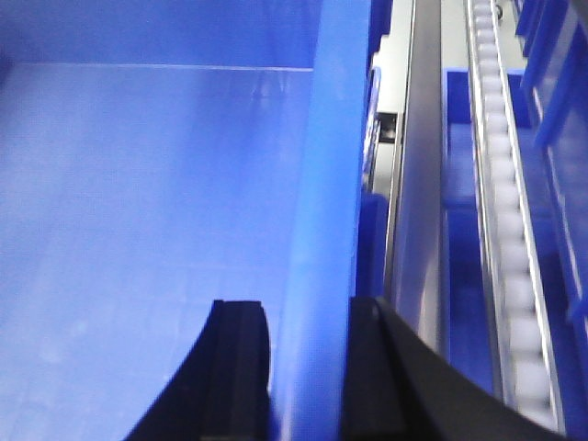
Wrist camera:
Tell me the distance between the camera and the point at x=406, y=127.
49.1 cm

What depth would a depth sensor at the camera report for the point at x=30, y=368?
26.7 cm

Which is the closer of the two, the point at x=525, y=238 or the point at x=317, y=420?
the point at x=317, y=420

Hey, which is nearer the camera, the point at x=483, y=139 or the point at x=33, y=278?
the point at x=33, y=278

Give the depth of the point at x=61, y=368 relative to the camera.
25.5 cm

